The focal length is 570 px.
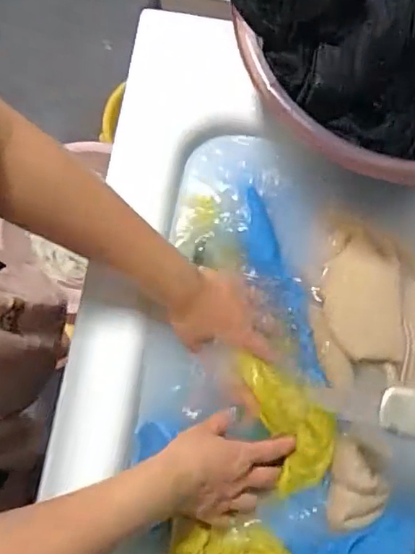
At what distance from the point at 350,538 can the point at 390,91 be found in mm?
419

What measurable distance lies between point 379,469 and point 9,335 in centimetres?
41.5

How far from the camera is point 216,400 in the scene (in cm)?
58.0

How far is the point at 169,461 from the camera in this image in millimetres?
504

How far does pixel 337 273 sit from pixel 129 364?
0.23 meters

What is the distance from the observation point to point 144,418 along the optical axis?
573 millimetres

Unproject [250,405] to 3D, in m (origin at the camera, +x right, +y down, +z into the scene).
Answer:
(0.046, 0.127, 0.579)

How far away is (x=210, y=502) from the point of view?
0.52 metres

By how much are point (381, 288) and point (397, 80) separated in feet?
0.69

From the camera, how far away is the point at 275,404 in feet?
1.91

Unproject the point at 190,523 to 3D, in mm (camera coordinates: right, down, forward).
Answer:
(-12, 228, 557)

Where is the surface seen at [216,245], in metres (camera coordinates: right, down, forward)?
(0.013, -0.036, 0.611)

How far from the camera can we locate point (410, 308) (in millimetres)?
575

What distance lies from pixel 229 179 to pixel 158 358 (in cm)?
20.2

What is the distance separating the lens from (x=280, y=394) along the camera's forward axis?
22.82 inches

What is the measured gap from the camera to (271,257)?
60.3cm

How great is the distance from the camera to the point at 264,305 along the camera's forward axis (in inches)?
23.50
